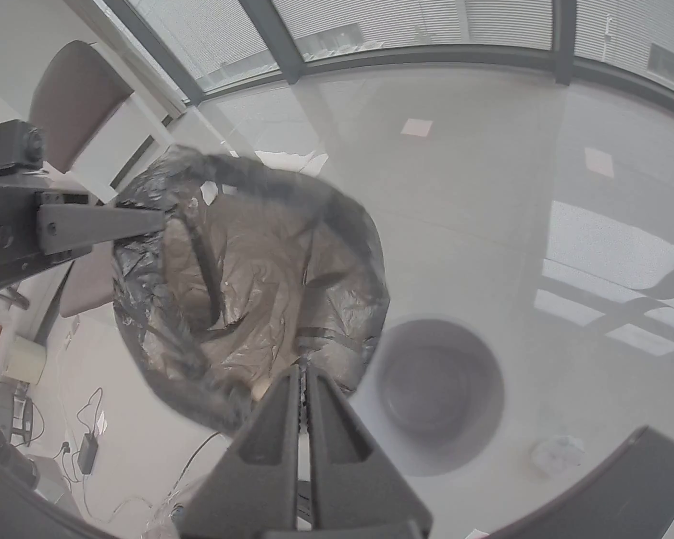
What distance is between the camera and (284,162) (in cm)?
97.0

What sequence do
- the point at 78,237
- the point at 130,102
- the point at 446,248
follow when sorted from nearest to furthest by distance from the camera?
the point at 78,237
the point at 130,102
the point at 446,248

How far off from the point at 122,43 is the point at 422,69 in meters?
2.759

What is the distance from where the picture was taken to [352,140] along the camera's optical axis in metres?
0.875

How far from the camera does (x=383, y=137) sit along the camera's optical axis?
2.690 ft

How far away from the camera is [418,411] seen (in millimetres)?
485

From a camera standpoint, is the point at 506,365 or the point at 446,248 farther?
the point at 446,248

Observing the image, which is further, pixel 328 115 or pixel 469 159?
pixel 328 115

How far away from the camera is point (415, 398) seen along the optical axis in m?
0.497

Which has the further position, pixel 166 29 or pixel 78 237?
pixel 166 29

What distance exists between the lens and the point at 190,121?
1.814 metres

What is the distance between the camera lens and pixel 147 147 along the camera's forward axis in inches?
78.43

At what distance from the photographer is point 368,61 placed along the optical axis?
1031mm

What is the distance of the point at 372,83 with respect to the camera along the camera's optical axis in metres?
0.987

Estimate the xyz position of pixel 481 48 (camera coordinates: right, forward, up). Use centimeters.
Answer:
(65.6, 73.1, 88.3)

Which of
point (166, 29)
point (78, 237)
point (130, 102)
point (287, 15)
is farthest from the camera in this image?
point (166, 29)

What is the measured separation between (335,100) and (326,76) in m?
0.343

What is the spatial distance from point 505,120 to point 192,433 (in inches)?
55.22

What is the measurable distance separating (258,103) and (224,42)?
659mm

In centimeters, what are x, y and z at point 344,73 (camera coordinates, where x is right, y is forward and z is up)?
(7.9, 111.8, 106.0)

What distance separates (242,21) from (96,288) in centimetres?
180.3

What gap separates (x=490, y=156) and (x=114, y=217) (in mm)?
844

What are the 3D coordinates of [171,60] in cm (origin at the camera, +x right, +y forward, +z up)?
(-151.9, 151.9, 198.5)
